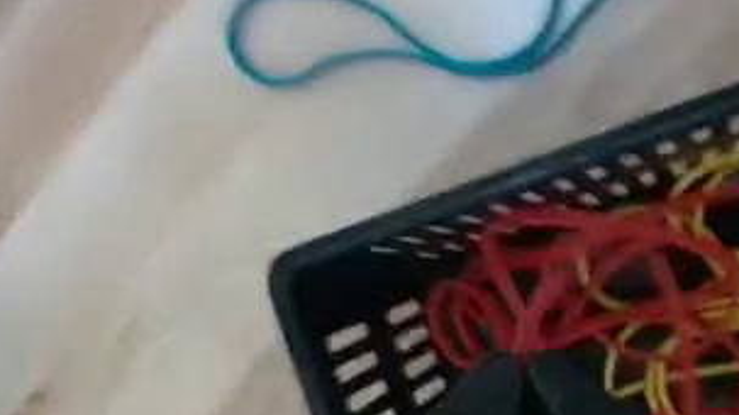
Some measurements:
(1) does the camera sit more than 0.09 m from the point at (423, 159)
Solution: yep
(2) Any idea how far the point at (64, 233) is from the point at (145, 330)? Roughly is fine. Reply in plain English.
Solution: The point at (64, 233) and the point at (145, 330) are 0.04 m apart.
(3) is the camera less than 0.08 m away from the black slotted bin at (398, 330)
Solution: nope
(4) Tell me how far into the scene the point at (713, 213) sits, measured from the camera. Roughly is fine. Reply in plain English.
Solution: The distance from the camera to the point at (713, 213) is 0.17 m.
(5) When you look at this photo, can you tell me which of the two, the point at (352, 125) or the point at (132, 313), is positioned farther away from the camera that took it? Reply in plain English.
Solution: Depth comparison of the point at (352, 125) and the point at (132, 313): the farther is the point at (132, 313).
(6) So how far away from us is the point at (64, 233) in this picture? Roughly is fine. Reply in plain English.
Solution: Measured from the camera, the point at (64, 233) is 0.26 m away.
